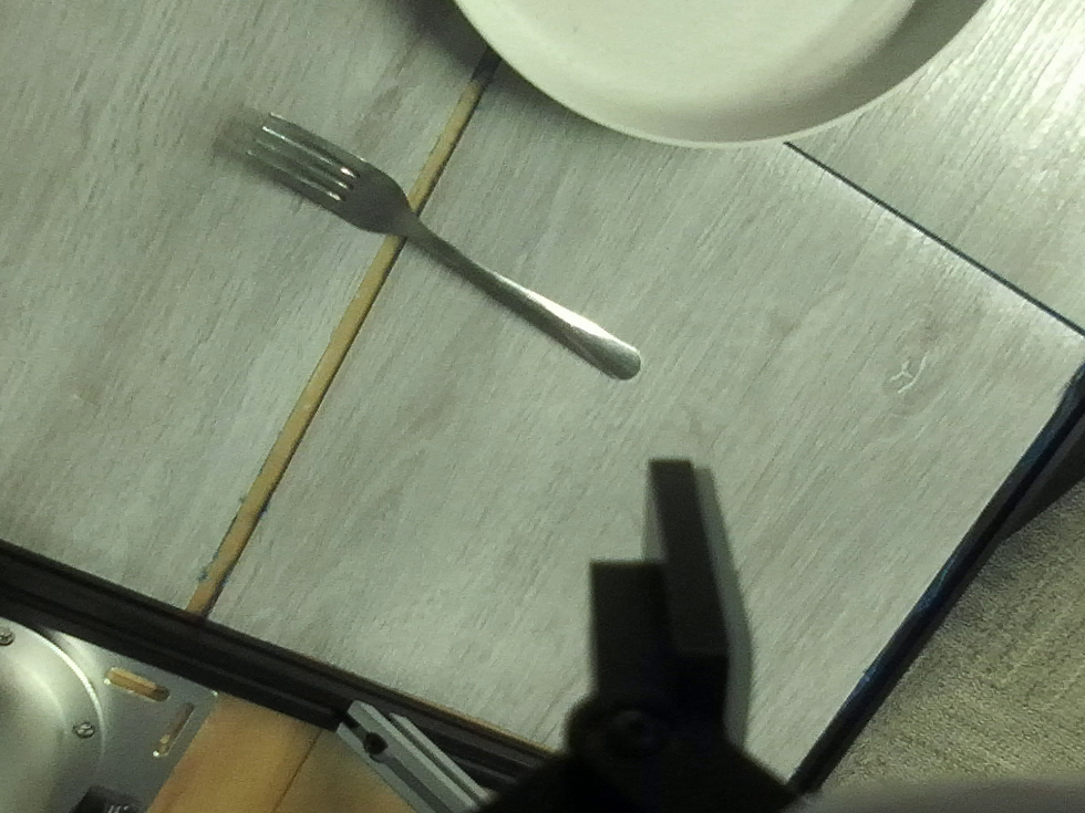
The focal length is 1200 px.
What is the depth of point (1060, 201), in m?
0.518
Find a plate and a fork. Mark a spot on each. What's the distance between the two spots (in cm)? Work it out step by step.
Plate: at (716, 33), depth ~ 45.9 cm
Fork: at (318, 169), depth ~ 45.4 cm
Difference in the image plane ~ 16.1 cm
Depth difference = 45.9 - 45.4 = 0.5 cm
Straight-line distance = sqrt(difference in the image plane**2 + depth difference**2) = sqrt(16.1**2 + 0.5**2) = 16.1 cm
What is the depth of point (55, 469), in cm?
48.3
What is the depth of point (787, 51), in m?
0.467
